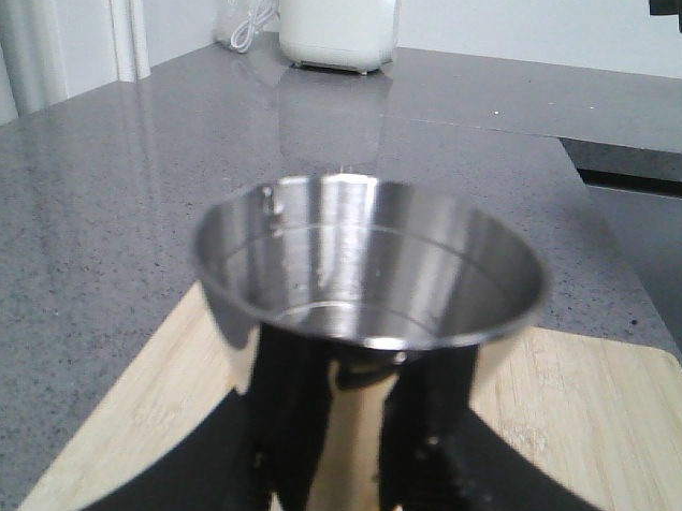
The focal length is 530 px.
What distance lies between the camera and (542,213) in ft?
1.618

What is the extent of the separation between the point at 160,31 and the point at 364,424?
0.926 m

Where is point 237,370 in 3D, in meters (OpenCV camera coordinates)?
(-0.014, 0.015, 0.071)

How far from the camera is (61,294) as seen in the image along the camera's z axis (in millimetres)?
329

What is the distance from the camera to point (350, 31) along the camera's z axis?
87.9 centimetres

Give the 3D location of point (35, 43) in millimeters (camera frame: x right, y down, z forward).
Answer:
(-354, -246, 612)

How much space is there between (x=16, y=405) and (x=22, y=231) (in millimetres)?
179

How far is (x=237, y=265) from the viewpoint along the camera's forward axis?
0.096m

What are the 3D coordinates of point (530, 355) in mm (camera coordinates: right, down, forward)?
(101, 54, 288)

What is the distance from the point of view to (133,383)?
9.79 inches

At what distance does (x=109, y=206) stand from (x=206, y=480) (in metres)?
0.409

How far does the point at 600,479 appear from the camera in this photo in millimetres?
225

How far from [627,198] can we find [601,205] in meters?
0.033

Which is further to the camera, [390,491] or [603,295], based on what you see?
[603,295]

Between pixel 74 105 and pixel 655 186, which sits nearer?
pixel 74 105

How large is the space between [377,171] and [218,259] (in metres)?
0.472

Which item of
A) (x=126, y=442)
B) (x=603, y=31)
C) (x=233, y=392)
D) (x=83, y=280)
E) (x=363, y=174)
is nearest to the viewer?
(x=233, y=392)

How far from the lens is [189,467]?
71 millimetres

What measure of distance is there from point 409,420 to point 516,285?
0.114ft

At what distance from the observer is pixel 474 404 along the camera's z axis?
254mm

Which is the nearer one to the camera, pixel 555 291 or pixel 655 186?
pixel 555 291

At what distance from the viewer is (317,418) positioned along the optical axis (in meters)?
0.066

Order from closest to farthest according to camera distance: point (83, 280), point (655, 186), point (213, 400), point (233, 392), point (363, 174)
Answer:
point (233, 392)
point (213, 400)
point (83, 280)
point (363, 174)
point (655, 186)
